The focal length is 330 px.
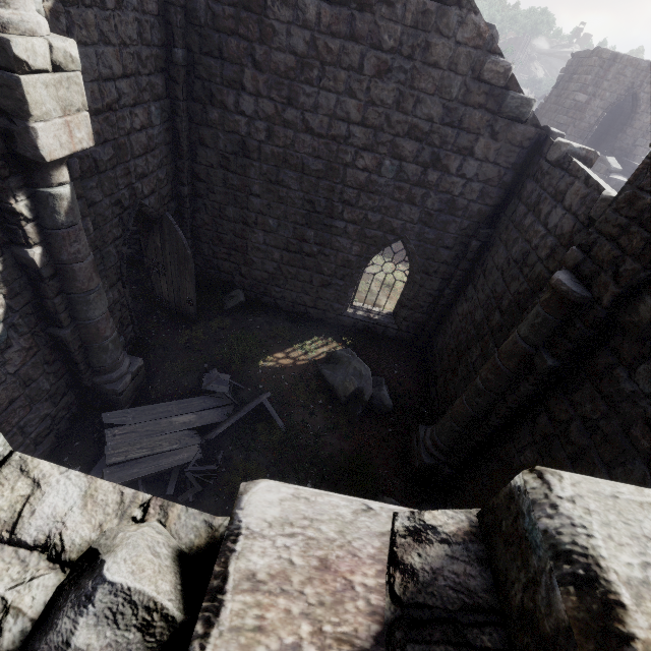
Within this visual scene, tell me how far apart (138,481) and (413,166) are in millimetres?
9419

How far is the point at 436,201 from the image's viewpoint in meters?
8.75

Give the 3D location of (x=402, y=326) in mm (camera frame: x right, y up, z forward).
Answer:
(2715, -18, 11508)

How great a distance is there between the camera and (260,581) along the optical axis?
4.00 ft

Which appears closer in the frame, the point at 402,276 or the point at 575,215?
the point at 575,215

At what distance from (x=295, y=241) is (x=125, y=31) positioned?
562cm

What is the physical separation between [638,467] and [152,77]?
10.6m

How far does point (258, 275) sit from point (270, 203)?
8.14 ft

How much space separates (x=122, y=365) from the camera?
24.5 ft

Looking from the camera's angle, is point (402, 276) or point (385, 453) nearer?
point (385, 453)

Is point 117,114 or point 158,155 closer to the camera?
point 117,114

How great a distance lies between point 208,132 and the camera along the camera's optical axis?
8.36m

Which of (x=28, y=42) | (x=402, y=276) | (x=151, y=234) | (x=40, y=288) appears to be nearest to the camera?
(x=28, y=42)

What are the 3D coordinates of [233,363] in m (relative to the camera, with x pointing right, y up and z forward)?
(-2.57, -1.06, 9.08)

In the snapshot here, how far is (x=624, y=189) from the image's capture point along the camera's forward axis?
459 cm

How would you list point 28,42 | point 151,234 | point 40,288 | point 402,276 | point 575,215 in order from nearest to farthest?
point 28,42 < point 40,288 < point 575,215 < point 151,234 < point 402,276

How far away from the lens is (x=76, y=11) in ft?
16.2

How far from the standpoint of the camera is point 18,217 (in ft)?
15.0

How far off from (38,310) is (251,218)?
573 cm

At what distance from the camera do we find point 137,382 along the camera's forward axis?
805 centimetres

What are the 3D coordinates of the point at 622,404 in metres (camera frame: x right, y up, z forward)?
(3.84, -1.02, 4.21)

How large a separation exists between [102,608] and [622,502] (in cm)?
187

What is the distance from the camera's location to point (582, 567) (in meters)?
0.95
